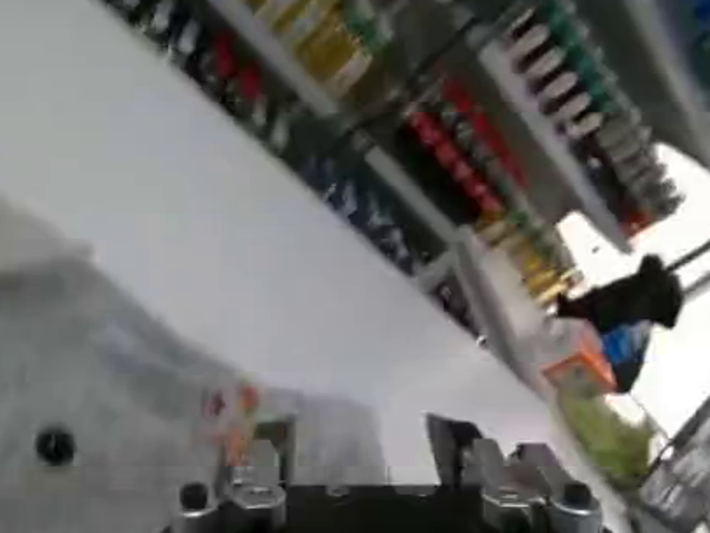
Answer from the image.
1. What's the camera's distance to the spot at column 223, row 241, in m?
0.421 m
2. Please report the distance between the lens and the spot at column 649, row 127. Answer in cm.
193.2 cm
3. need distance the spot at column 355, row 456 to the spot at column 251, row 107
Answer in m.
1.117 m
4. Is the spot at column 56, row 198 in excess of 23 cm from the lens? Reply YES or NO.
YES
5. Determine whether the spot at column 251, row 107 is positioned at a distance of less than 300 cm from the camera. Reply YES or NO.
YES
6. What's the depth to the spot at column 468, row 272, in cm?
135.4 cm
